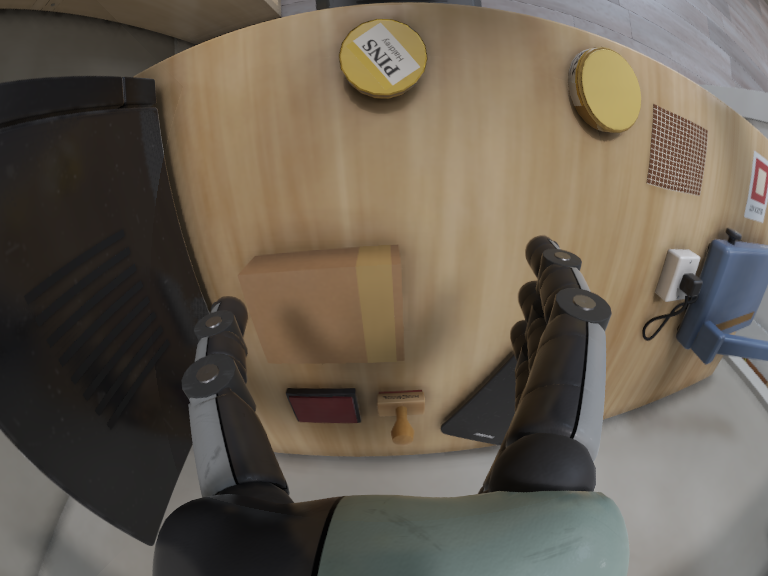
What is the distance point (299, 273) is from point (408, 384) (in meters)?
0.22

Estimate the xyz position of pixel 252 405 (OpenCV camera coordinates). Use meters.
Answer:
(-0.047, 0.042, 0.094)

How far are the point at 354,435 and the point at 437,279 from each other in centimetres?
30.8

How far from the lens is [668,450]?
13.89 inches

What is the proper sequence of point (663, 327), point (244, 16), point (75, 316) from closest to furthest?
point (75, 316) < point (663, 327) < point (244, 16)

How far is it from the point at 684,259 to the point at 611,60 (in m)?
0.28

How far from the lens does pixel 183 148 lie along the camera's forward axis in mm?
231

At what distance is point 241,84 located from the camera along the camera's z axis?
0.675 ft

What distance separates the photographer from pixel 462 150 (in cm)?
24.2

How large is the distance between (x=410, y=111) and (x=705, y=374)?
98.0 centimetres

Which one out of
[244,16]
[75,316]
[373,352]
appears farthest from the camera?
[244,16]

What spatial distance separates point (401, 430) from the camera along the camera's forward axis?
33.4 cm

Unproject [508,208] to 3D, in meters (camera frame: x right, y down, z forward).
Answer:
(0.122, -0.078, 0.267)

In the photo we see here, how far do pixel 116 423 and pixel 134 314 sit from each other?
93 millimetres

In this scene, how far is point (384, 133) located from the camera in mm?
235

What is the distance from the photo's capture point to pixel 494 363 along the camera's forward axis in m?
0.37

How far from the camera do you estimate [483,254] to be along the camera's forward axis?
292 mm

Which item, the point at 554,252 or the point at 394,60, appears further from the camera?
the point at 394,60

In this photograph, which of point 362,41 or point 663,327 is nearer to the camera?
point 362,41

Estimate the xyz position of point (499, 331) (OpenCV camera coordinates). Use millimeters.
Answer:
(141, 53, 342)

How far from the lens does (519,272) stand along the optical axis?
0.30m

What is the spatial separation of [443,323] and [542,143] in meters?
0.22
